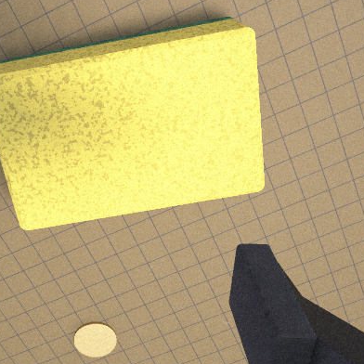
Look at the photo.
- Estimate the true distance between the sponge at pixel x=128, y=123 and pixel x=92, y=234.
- 7.8 centimeters
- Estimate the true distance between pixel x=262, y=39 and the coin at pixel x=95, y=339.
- 17.7 centimeters
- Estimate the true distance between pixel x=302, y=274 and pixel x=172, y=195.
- 10.4 centimeters
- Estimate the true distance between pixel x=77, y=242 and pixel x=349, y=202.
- 13.5 centimeters
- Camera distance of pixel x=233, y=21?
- 20.2 centimeters
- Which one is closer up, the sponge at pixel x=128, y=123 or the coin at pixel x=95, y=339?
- the sponge
